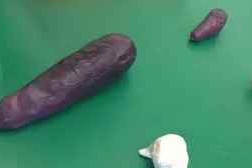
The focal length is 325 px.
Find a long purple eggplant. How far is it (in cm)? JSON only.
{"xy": [63, 79], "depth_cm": 27.8}
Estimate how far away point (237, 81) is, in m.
0.344
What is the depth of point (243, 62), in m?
0.364
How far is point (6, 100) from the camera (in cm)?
26.9
